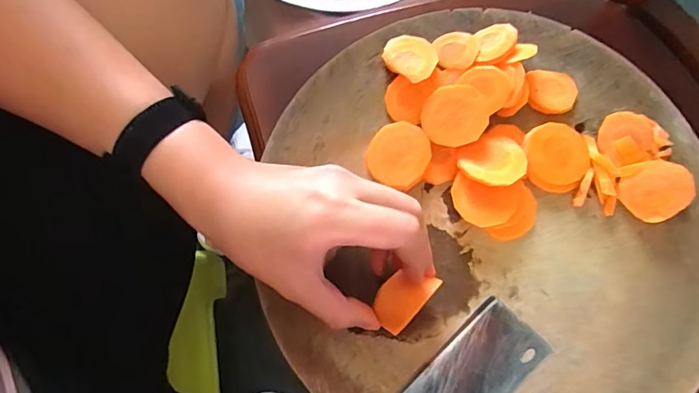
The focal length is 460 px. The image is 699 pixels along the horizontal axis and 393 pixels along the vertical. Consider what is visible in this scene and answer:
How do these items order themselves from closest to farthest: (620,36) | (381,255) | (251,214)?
(251,214), (381,255), (620,36)

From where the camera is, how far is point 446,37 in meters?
0.37

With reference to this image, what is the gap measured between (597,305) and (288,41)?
1.079 ft

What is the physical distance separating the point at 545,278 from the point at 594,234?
0.166ft

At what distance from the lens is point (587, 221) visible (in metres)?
0.34

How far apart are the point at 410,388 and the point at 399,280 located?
64mm

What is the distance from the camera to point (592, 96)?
370 mm

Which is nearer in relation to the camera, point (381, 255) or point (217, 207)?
point (217, 207)

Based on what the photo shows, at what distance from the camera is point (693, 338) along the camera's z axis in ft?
1.06

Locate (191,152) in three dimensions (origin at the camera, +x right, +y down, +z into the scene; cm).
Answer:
(-9.5, -2.6, 28.1)

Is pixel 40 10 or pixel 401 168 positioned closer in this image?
pixel 40 10

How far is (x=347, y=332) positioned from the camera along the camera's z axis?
32.4cm

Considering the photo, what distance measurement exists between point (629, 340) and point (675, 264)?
2.59 inches

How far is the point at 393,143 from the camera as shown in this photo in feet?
1.13

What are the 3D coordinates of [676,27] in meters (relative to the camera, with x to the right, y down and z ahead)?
(0.304, -0.157, 0.432)

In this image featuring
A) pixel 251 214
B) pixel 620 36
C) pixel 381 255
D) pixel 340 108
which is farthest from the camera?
pixel 620 36

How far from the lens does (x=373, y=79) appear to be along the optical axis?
0.36m

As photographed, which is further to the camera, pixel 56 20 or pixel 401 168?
pixel 401 168

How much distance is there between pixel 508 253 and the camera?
1.110 ft

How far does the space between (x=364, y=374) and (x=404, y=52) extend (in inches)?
9.34

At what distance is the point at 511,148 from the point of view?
33.7cm

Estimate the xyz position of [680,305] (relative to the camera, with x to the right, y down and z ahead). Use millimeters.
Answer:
(233, 77, 327)

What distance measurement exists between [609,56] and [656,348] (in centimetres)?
22.4
